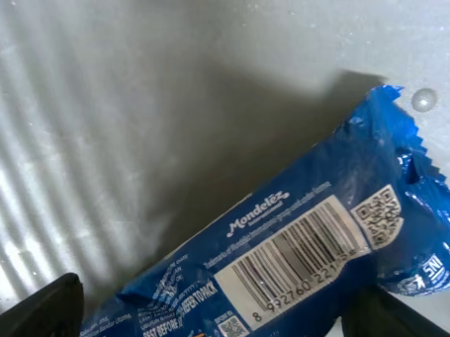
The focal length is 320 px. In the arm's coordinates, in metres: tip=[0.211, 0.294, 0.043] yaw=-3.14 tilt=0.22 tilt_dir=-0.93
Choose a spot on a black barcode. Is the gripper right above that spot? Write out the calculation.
Black barcode: at (294, 263)
Going straight down, the gripper lands at: (205, 292)
Error right in the image ~ 0.023 m
Error up in the image ~ 0.015 m
Image right, in the arm's axes = (cos(yaw), sin(yaw)) = (cos(-3.14), sin(-3.14)) = (-1.000, -0.002)
Image up, in the arm's axes = (-sin(yaw), cos(yaw)) = (0.002, -1.000)
Move = error right * image right + error up * image up = 0.023 * (-1.000, -0.002) + 0.015 * (0.002, -1.000) = (-0.023, -0.015) m
Target = tip + move = (0.211, 0.294) + (-0.023, -0.015) = (0.188, 0.279) m
Length of the move = sqrt((-0.023)**2 + (-0.015)**2) = 0.027 m
Lined up (within 0.02 m)? 0.027 >= 0.02, so no
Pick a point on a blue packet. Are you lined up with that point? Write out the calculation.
Blue packet: at (358, 221)
Going straight down, the gripper lands at: (205, 292)
Error right in the image ~ 0.038 m
Error up in the image ~ 0.027 m
Image right, in the arm's axes = (cos(yaw), sin(yaw)) = (cos(-3.14), sin(-3.14)) = (-1.000, -0.002)
Image up, in the arm's axes = (-sin(yaw), cos(yaw)) = (0.002, -1.000)
Move = error right * image right + error up * image up = 0.038 * (-1.000, -0.002) + 0.027 * (0.002, -1.000) = (-0.038, -0.027) m
Target = tip + move = (0.211, 0.294) + (-0.038, -0.027) = (0.173, 0.267) m
Length of the move = sqrt((-0.038)**2 + (-0.027)**2) = 0.047 m
Lined up (within 0.02 m)? 0.047 >= 0.02, so no
